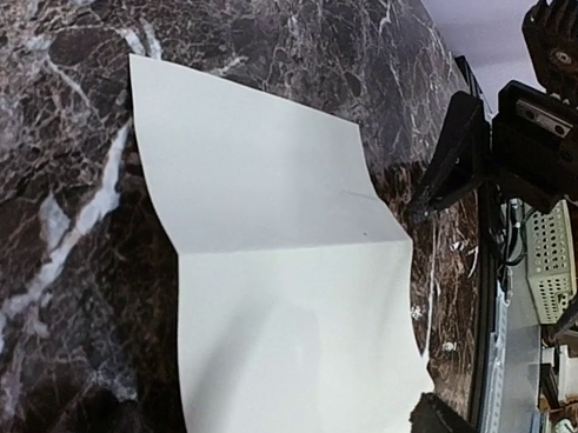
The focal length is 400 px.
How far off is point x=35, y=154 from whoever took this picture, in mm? About 88 mm.
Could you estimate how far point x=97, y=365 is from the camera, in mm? About 91 mm.
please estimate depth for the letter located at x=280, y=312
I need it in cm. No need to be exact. About 13 cm.
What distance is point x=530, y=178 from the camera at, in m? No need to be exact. About 0.21 m.
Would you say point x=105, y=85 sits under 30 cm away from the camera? Yes.
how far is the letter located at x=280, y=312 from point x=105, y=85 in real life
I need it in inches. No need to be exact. About 4 in.
